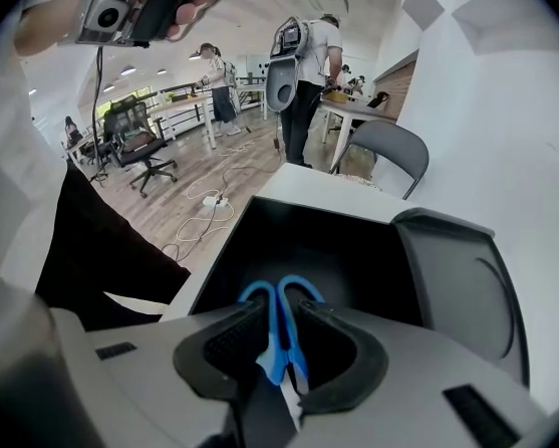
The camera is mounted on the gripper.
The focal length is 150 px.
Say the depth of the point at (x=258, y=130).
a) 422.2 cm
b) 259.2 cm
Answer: b
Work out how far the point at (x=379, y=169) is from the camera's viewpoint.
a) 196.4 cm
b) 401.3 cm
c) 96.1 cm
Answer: c
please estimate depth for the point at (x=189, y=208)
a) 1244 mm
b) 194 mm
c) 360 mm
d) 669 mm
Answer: a
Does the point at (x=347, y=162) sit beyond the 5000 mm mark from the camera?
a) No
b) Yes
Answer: a
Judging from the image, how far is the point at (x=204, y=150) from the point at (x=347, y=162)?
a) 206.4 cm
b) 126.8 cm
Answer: a
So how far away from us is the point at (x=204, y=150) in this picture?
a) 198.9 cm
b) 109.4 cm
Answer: a
